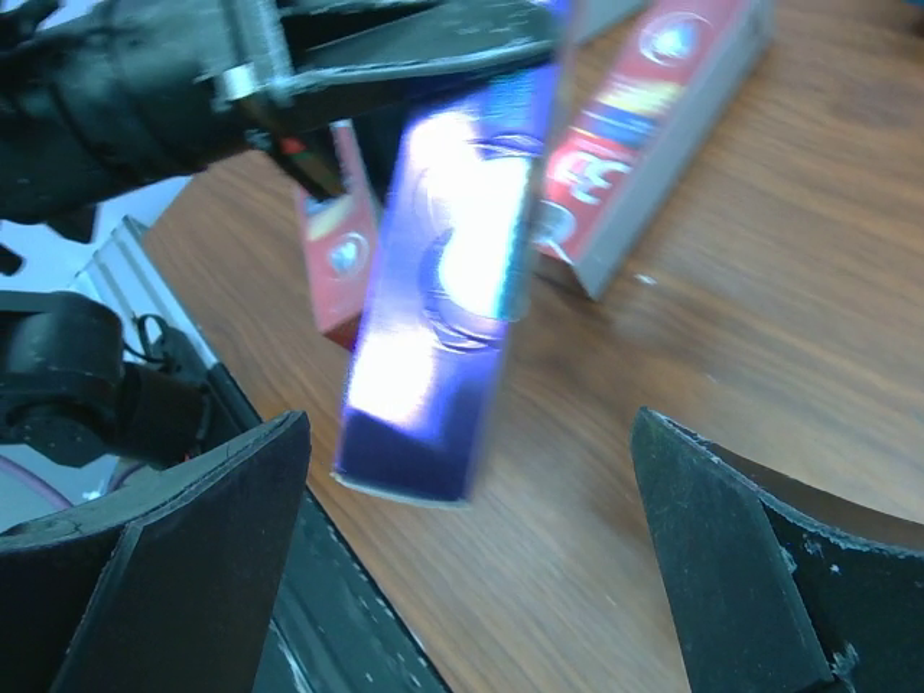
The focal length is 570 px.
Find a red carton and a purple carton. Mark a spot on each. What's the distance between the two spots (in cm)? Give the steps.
Red carton: pixel (687, 54), depth ≈ 30.5 cm
Purple carton: pixel (451, 270), depth ≈ 16.2 cm
Difference across the image ≈ 18.6 cm
Depth difference = 30.5 - 16.2 = 14.3 cm
Distance = √(difference across the image² + depth difference²) = √(18.6² + 14.3²) = 23.5 cm
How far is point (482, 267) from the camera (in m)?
0.16
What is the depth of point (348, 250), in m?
0.37
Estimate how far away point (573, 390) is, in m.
0.31
